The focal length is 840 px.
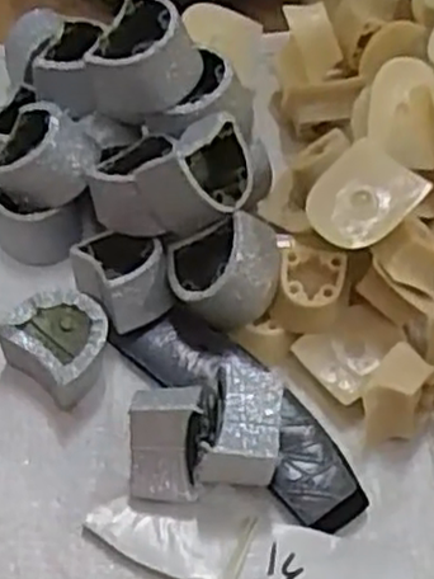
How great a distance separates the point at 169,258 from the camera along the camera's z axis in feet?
1.443

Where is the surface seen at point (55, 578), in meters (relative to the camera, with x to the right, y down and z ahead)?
(-0.074, 0.133, 0.368)

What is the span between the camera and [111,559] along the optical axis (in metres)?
0.373

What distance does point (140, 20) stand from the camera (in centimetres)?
44.0

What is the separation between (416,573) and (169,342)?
0.164 metres

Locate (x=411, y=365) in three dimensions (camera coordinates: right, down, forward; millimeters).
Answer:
(89, 37, 404)

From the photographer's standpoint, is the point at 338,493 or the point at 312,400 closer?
the point at 338,493

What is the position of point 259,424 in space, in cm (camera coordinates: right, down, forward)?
(1.9, 6.0, 37.0)

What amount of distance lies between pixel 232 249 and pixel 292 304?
43 mm

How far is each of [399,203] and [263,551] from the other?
17.0cm

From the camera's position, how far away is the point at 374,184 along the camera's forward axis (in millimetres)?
413

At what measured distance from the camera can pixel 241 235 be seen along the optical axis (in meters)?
0.413

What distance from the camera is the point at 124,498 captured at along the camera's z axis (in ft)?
1.259

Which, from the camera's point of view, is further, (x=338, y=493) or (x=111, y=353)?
(x=111, y=353)

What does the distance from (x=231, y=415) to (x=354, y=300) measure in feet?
0.347

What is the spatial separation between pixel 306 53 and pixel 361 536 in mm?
280

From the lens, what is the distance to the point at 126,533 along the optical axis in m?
0.374

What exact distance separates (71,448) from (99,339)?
56 millimetres

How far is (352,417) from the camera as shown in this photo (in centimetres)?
42.7

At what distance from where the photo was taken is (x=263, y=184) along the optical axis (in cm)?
48.9
